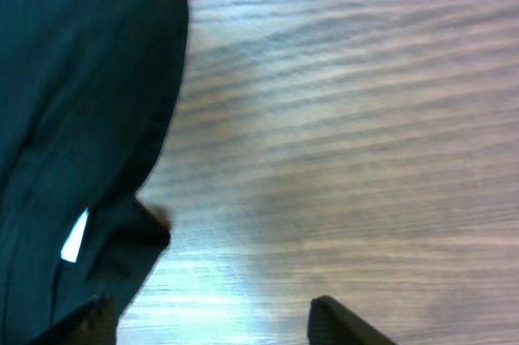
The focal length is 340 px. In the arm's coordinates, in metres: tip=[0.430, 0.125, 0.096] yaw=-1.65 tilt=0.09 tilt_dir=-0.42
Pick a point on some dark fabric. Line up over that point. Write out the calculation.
Dark fabric: pixel (28, 85)
Going straight down, the gripper lands at: (206, 189)
Error right in the picture: about -0.088 m
Error up in the picture: about 0.056 m
Picture right, in the arm's axes = (cos(yaw), sin(yaw)) = (cos(-1.65), sin(-1.65)) = (-0.079, -0.997)
Picture up, in the arm's axes = (-sin(yaw), cos(yaw)) = (0.997, -0.079)
Move = error right * picture right + error up * picture up = -0.088 * (-0.079, -0.997) + 0.056 * (0.997, -0.079) = (0.063, 0.083) m
Goal = tip + move = (0.430, 0.125) + (0.063, 0.083) = (0.493, 0.208) m
Length of the move = sqrt(0.063^2 + 0.083^2) = 0.104 m
Lined up to begin with (within 0.02 m)? 0.104 >= 0.02, so no
